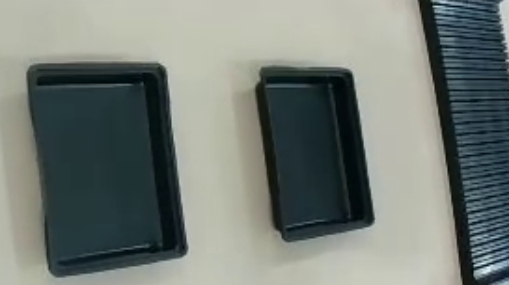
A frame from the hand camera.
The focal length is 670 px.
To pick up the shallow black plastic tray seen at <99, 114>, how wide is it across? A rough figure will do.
13cm
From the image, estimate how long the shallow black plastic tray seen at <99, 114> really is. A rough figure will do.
19cm
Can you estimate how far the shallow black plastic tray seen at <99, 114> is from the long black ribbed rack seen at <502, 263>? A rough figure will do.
63cm
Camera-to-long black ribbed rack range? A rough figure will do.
92cm
